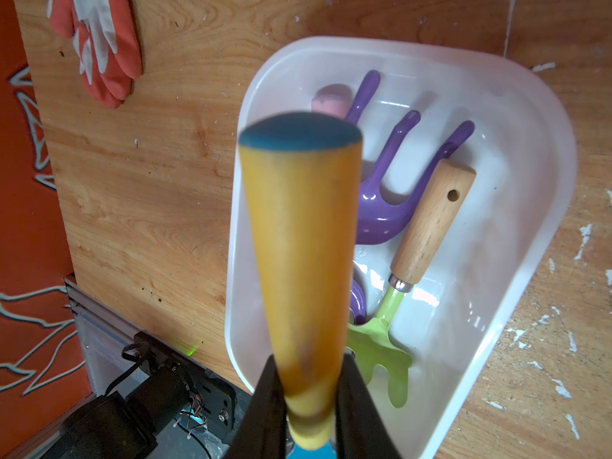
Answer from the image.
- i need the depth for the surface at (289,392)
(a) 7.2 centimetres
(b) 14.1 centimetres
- a
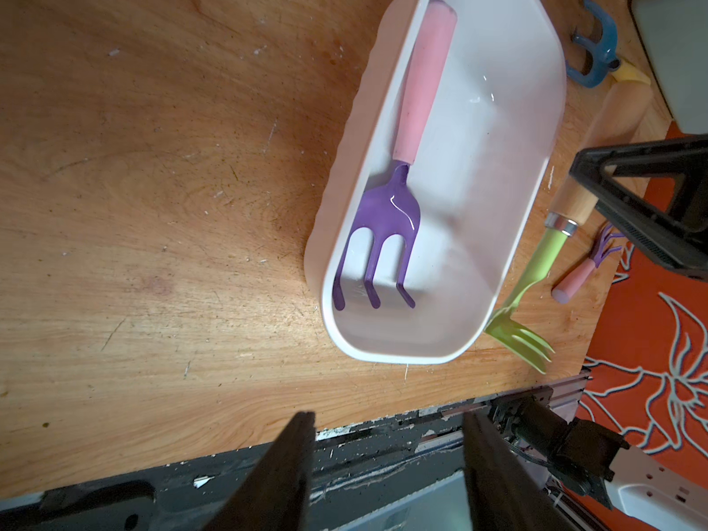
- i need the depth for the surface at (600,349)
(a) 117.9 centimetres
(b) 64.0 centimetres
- b
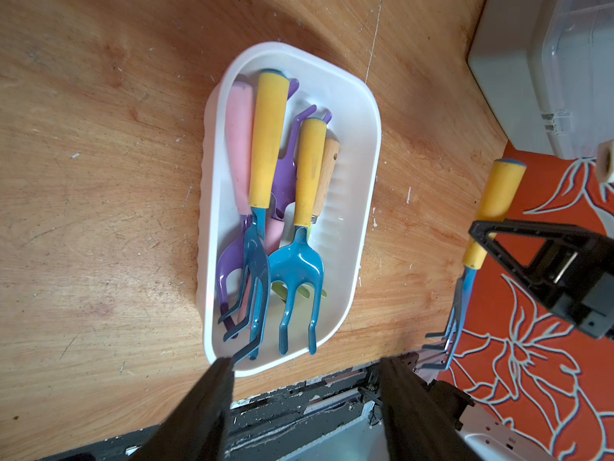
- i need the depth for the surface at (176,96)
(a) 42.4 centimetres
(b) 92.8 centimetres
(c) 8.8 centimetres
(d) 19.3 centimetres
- d
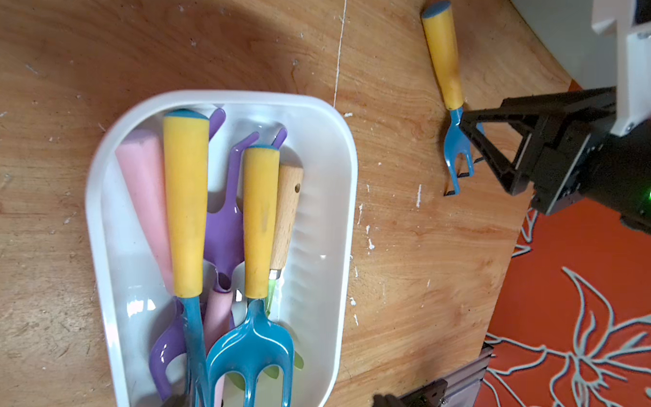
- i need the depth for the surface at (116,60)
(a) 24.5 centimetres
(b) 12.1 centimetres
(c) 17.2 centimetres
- c
